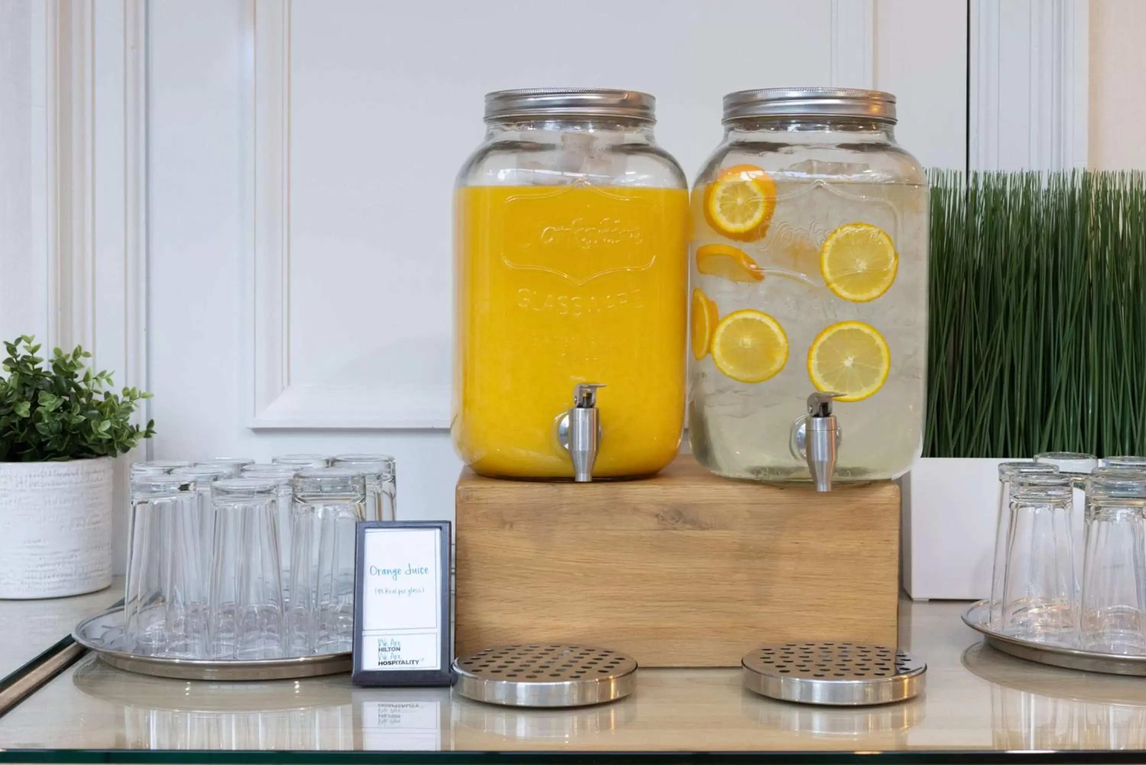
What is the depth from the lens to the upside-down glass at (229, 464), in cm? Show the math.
Edges: (195, 461), (253, 464)
Real span across the line of sight ≈ 4.8 cm
Span in the image = sqrt((253 - 195)^2 + (464 - 461)^2) = 58 px
Focal length ≈ 2560 px
Depth = focal length * real span / span in the image = 2560 * 4.8 / 58 = 211.9 cm
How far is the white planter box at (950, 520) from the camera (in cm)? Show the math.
Edges: (950, 458), (950, 599)
Real span across the line of sight ≈ 12.6 cm
Span in the image = 599 - 458 = 141 px
Depth = focal length * real span / span in the image = 2560 * 12.6 / 141 = 228.8 cm
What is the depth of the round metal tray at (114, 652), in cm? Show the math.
Edges: (78, 622), (338, 674)
Real span across the line of sight ≈ 20.6 cm
Span in the image = sqrt((338 - 78)^2 + (674 - 622)^2) = 265 px
Depth = focal length * real span / span in the image = 2560 * 20.6 / 265 = 199.0 cm
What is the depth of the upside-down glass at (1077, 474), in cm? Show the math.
Edges: (1036, 454), (1081, 581)
Real span across the line of sight ≈ 11.4 cm
Span in the image = sqrt((1081 - 1036)^2 + (581 - 454)^2) = 135 px
Depth = focal length * real span / span in the image = 2560 * 11.4 / 135 = 216.2 cm
